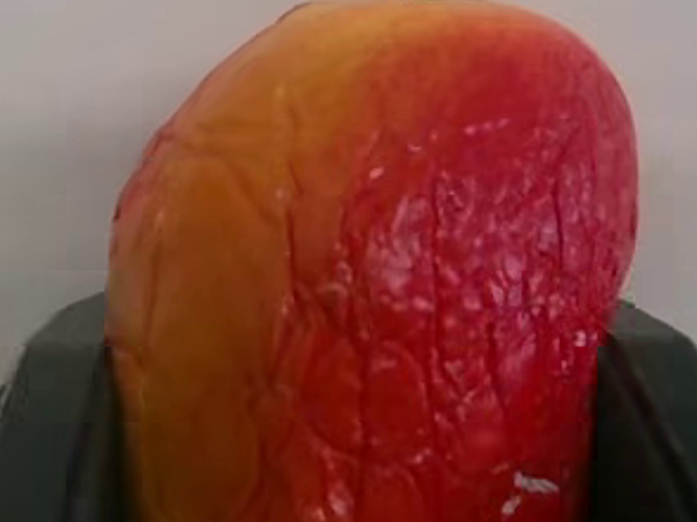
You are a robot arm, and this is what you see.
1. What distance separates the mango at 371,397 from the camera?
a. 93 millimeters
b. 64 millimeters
b. 64 millimeters
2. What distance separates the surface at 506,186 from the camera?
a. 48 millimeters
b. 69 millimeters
b. 69 millimeters
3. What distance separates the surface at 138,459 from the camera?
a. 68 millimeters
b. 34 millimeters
a. 68 millimeters
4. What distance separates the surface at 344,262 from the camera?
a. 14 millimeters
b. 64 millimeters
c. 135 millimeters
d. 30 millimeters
b. 64 millimeters
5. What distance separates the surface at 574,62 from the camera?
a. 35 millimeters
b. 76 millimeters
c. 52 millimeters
b. 76 millimeters
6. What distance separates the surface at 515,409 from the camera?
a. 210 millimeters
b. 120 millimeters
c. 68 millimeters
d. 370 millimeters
c. 68 millimeters
